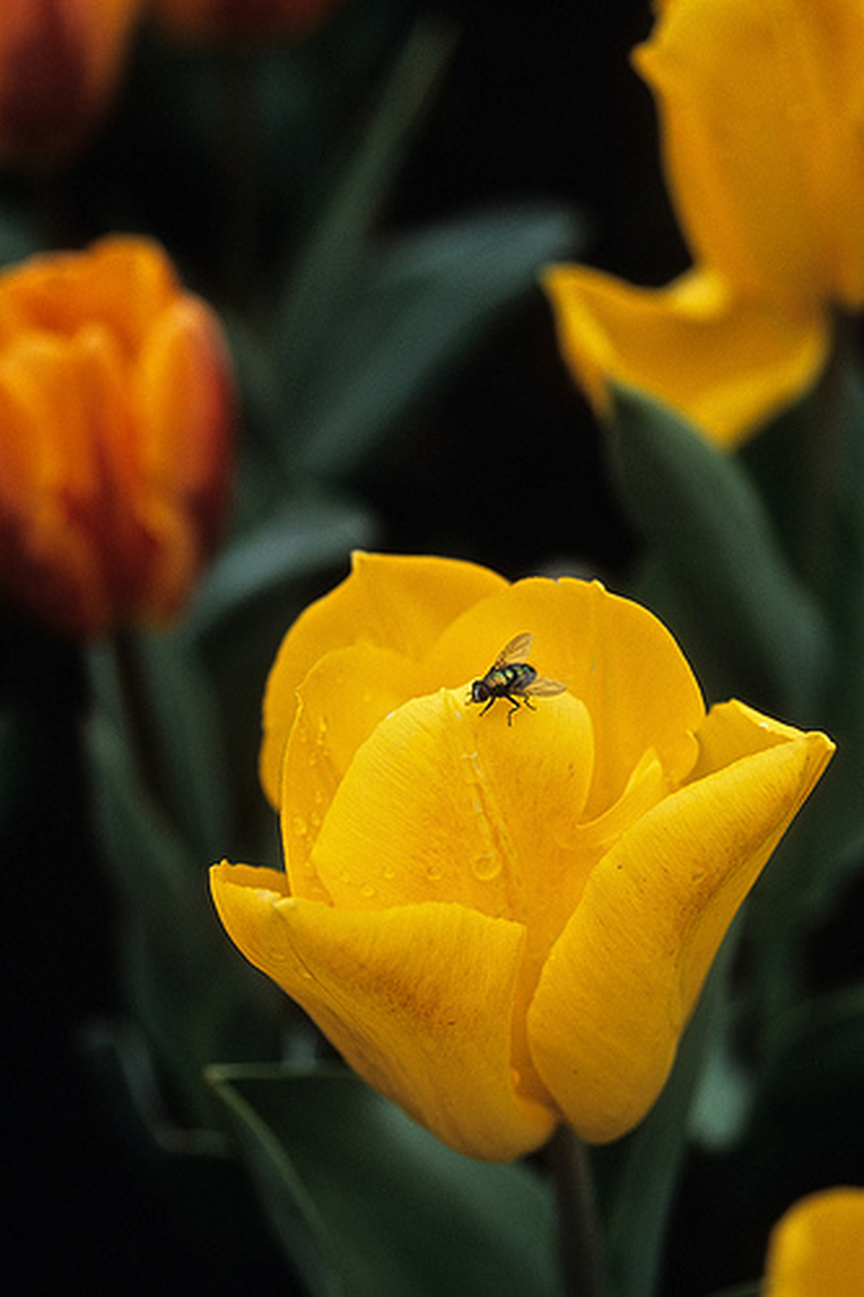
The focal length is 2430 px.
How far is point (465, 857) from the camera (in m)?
0.301
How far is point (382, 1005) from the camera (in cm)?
29.6
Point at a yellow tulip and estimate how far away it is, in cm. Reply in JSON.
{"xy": [504, 846], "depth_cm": 30.1}
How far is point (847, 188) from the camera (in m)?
0.429
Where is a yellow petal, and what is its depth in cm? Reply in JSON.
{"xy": [660, 932], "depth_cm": 29.6}
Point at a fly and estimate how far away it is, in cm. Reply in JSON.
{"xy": [512, 678], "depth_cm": 30.4}
